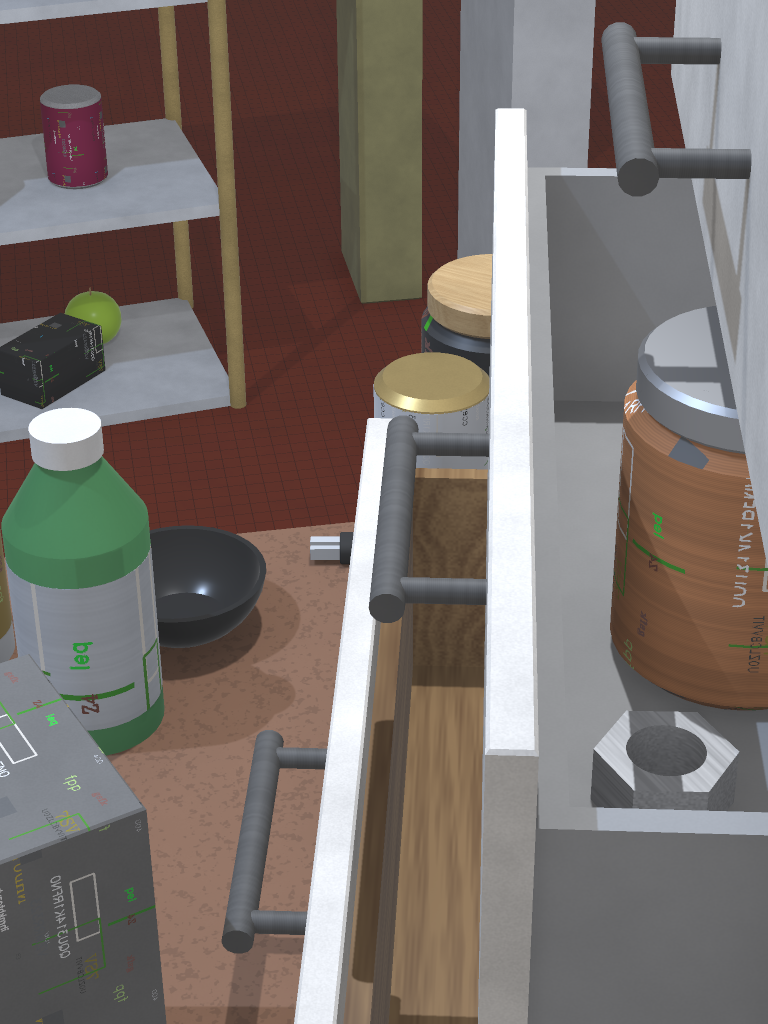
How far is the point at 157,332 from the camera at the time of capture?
2705 millimetres

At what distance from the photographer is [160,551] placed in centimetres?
98.5

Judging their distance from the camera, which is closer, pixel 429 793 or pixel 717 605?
pixel 717 605

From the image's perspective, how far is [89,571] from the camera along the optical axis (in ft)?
2.73

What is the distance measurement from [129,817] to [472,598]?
12.3 cm

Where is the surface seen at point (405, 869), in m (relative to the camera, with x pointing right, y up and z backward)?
(0.009, -0.143, -0.801)

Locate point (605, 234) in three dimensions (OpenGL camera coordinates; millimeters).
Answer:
(88, 111, -797)

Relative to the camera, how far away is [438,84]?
3544 millimetres

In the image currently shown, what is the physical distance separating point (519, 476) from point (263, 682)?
40.3 cm

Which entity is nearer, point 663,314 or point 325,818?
point 325,818

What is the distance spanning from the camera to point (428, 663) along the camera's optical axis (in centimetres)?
91.5

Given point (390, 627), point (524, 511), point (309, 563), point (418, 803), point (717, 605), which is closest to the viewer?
point (524, 511)

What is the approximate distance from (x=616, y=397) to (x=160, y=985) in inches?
12.86

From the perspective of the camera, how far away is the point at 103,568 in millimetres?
834

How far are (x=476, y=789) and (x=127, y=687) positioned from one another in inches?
6.26

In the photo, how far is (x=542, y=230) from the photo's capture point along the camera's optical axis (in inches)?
29.17

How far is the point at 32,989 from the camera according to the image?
0.61 m
